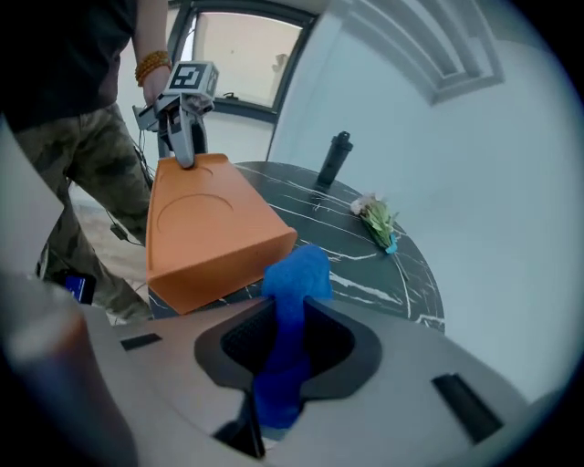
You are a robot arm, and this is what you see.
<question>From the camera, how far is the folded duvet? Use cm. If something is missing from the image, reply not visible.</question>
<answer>not visible</answer>
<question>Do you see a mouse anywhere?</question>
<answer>No.</answer>
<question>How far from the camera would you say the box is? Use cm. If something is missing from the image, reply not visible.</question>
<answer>11.4 cm.</answer>
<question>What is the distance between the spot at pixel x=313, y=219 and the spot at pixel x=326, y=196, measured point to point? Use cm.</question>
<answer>17.6 cm.</answer>
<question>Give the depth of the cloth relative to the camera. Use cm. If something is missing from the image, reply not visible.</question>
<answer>9.6 cm.</answer>
